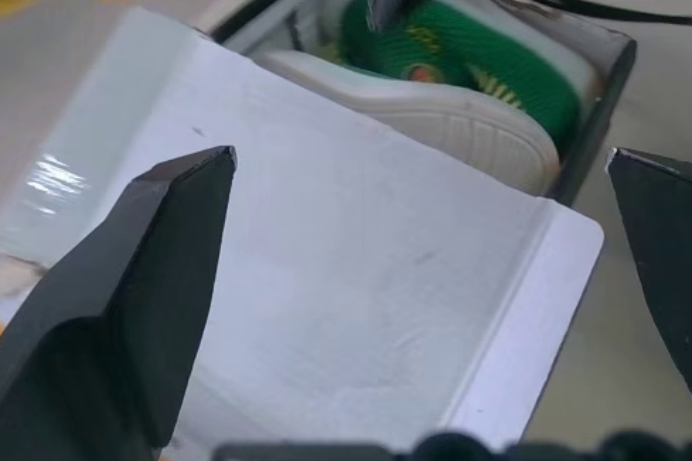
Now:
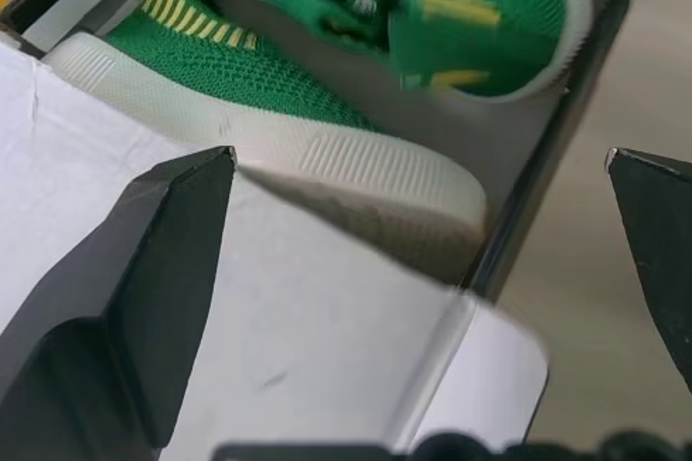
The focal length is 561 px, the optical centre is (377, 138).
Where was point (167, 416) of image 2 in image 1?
on the gripper
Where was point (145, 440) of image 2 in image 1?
on the gripper
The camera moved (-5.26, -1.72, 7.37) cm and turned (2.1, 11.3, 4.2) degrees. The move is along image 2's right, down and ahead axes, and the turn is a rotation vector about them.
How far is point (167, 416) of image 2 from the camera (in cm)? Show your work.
Match in image 1: it moves with the camera, so can't triangulate
Depth by eye ≈ 7.0 cm
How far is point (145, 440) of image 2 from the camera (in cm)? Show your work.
Match in image 1: it moves with the camera, so can't triangulate
Depth by eye ≈ 6.9 cm
